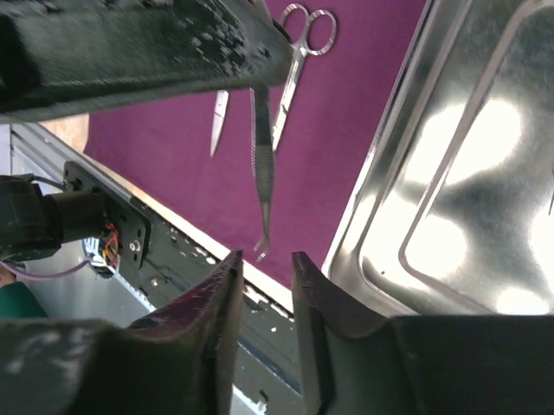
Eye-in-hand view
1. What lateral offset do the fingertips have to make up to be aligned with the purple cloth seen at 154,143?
Close to 12.9 cm to the left.
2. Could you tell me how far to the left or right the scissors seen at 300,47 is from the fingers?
Maybe 2.2 cm to the right.
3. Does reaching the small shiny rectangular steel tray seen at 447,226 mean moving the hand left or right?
The small shiny rectangular steel tray seen at 447,226? right.
